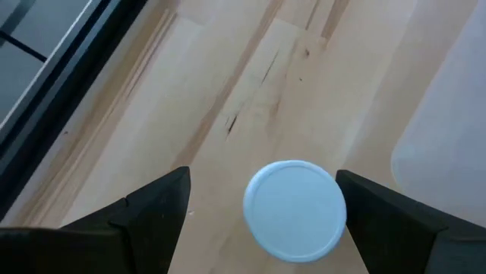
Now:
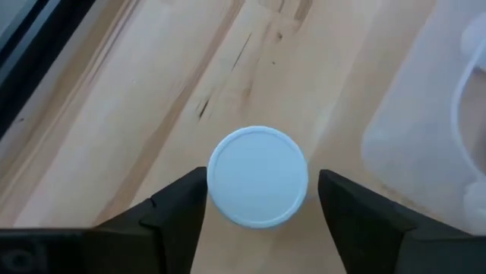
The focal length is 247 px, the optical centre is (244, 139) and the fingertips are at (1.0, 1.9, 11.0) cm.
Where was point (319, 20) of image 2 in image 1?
[346, 37]
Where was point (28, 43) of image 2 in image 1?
[81, 54]
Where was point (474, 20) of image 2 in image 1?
out of view
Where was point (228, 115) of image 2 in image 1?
[256, 130]
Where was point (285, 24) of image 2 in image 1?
[312, 41]
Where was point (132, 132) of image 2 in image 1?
[165, 145]
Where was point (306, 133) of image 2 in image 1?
[332, 151]
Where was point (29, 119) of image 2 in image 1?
[72, 132]
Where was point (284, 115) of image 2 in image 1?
[311, 131]
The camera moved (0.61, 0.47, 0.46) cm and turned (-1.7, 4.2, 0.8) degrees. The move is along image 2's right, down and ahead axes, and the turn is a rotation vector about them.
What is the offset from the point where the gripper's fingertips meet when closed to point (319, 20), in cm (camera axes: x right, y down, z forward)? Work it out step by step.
Match in image 1: (346, 37)
Lens distortion: small
With the camera's turn undone = (346, 37) rotated by (1.7, -4.2, -0.8) degrees = (325, 30)
Parallax in y = 30 - 20 = 10 px
Pixels from centre = 30 - 139 = -109 px
Depth = (focal length × move down - pixels from centre × move ahead) / parallax = (247 × 0.47 - (-109) × 0.46) / 10 = (116.09 - (-50.14)) / 10 = 166.23 / 10 = 16.6 cm
Right of the camera = (x - centre x) × depth / focal length = (319 - 244) × 16.6 / 247 = 5.0 cm
Down from the camera = (y - centre y) × depth / focal length = (20 - 139) × 16.6 / 247 = -8.0 cm
Offset = (right, down, depth) - fingertips = (5.0, -8.0, 16.6) - (1.0, 1.9, 11.0) = (4.0, -9.9, 5.6) cm
Between the fingers? no
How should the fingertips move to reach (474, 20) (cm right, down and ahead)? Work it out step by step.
Match in image 1: out of view, so can't triangulate
Depth by eye ≈ 17.2 cm
Right of the camera ≈ 16.2 cm
Down from the camera ≈ -8.4 cm
Offset = (right, down, depth) - fingertips = (16.2, -8.4, 17.2) - (1.0, 1.9, 11.0) = (15.2, -10.3, 6.2) cm
Between the fingers? no
